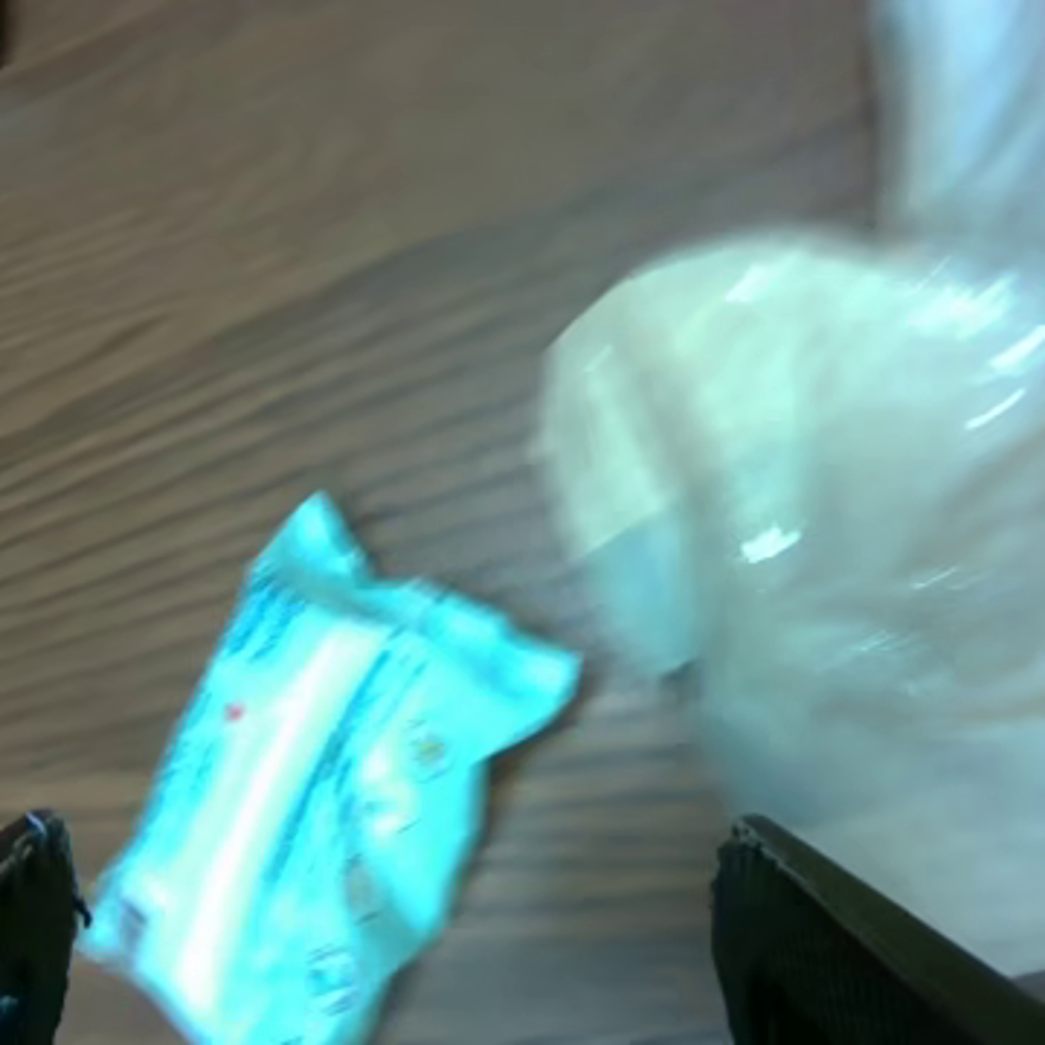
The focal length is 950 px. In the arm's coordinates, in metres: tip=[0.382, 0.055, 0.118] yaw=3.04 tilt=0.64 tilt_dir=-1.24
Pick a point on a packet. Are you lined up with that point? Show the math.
Packet: at (277, 886)
Where the gripper would land if lowered straight down: (557, 748)
Gap right in the image ≈ -0.053 m
Gap up in the image ≈ -0.028 m
Image right, in the arm's axes = (cos(yaw), sin(yaw)) = (cos(3.04), sin(3.04)) = (-0.995, 0.101)
Image up, in the arm's axes = (-sin(yaw), cos(yaw)) = (-0.101, -0.995)
Move = gap right · image right + gap up · image up = -0.053 · (-0.995, 0.101) + (-0.028) · (-0.101, -0.995) = (0.056, 0.023) m
New position = tip + move = (0.382, 0.055) + (0.056, 0.023) = (0.438, 0.078) m
Length of the move = √(0.056² + 0.023²) = 0.061 m
Lined up (within 0.02 m)? 0.061 ≥ 0.02, so no
